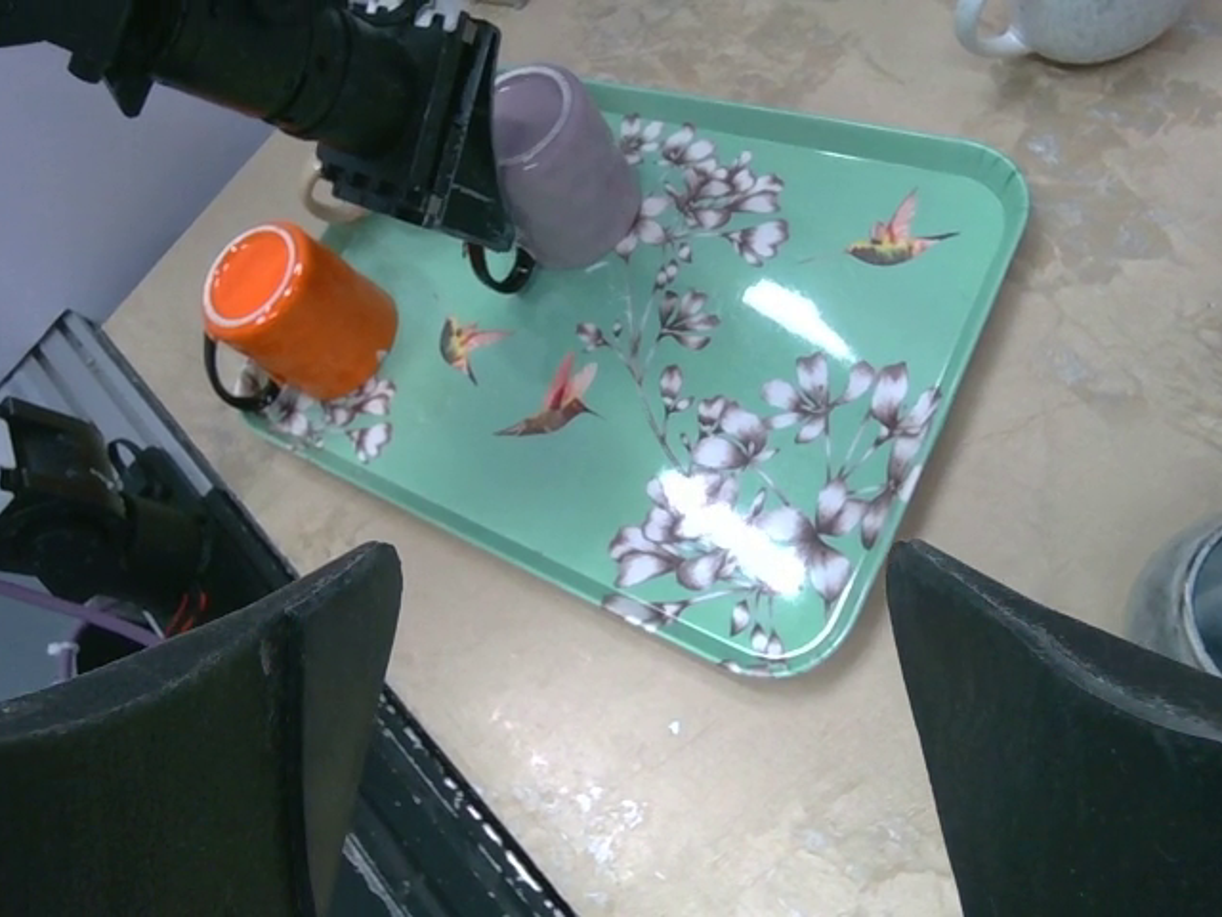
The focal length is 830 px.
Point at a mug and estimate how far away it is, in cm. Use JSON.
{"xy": [294, 310], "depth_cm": 48.4}
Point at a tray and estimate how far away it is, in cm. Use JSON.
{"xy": [661, 421], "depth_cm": 46.3}
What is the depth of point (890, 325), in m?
0.438
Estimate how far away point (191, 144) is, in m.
0.666
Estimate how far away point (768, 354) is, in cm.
45.5
